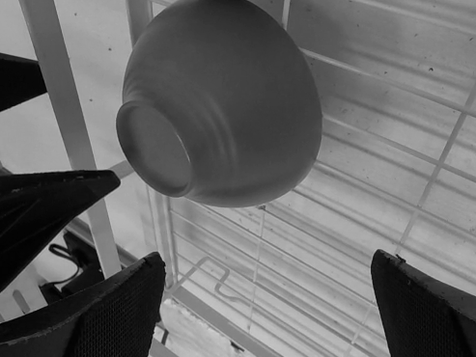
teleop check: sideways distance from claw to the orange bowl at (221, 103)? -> Measured left/right from the fingertips, the orange bowl at (221, 103) sits 1.9 cm left.
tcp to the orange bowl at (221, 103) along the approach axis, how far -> In the pointing direction, the distance still to close between the jaws and the orange bowl at (221, 103) is 4.7 cm.
